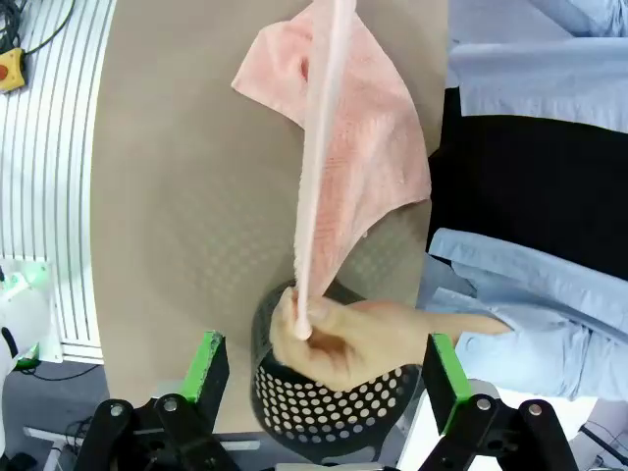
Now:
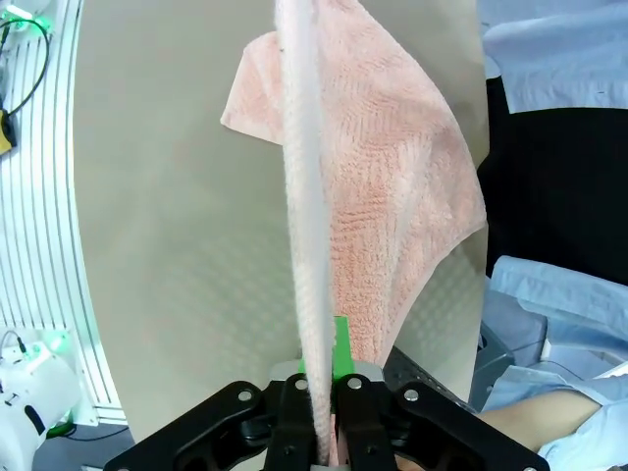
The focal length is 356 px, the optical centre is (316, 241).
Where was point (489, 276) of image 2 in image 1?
[429, 243]
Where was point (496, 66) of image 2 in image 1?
[455, 77]
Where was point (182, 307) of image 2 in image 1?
[172, 238]
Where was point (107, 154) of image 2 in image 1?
[129, 99]
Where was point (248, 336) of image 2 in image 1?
[226, 269]
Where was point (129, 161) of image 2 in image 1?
[147, 107]
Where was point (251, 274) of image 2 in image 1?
[236, 215]
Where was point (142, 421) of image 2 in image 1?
[116, 347]
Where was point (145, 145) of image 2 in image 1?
[164, 96]
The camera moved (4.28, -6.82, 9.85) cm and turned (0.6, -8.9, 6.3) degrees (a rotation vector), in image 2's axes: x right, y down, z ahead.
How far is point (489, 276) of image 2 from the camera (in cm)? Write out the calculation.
In image 1: (429, 243)
Lens distortion: too large to triangulate
Depth by eye ≈ 52.3 cm
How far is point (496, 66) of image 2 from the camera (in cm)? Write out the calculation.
In image 1: (455, 77)
Lens distortion: too large to triangulate
Depth by eye ≈ 43.1 cm
